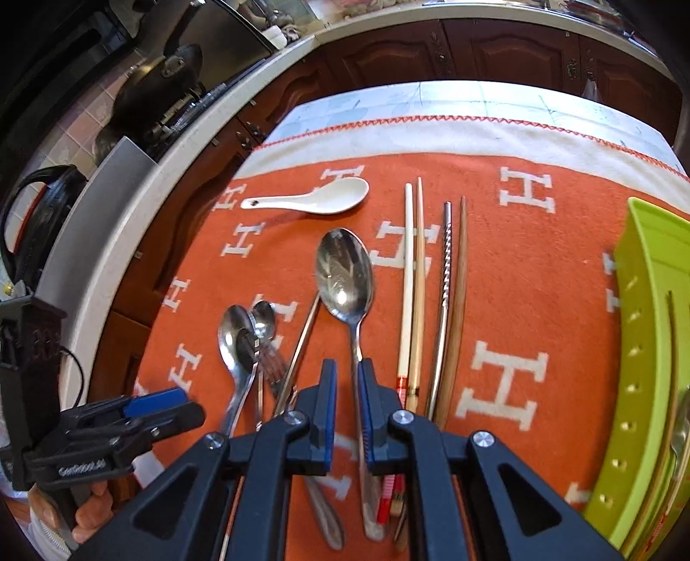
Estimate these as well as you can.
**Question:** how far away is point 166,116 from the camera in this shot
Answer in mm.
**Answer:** Approximately 459 millimeters.

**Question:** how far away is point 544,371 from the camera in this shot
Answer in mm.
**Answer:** Approximately 113 millimeters.

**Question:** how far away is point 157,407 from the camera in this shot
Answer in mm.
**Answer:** Approximately 163 millimeters.

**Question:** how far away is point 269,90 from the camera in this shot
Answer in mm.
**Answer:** Approximately 432 millimeters.

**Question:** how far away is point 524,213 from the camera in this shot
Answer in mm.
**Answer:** Approximately 153 millimeters.

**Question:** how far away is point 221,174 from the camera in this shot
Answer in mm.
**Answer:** Approximately 411 millimeters.

